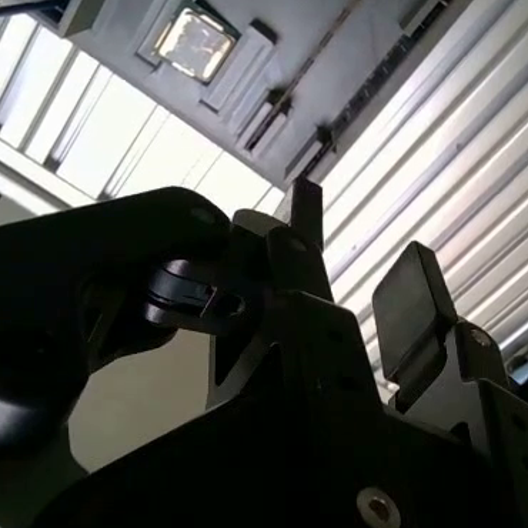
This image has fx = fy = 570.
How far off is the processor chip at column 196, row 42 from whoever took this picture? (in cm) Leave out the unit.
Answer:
31.2
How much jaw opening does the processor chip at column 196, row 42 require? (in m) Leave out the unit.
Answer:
0.033
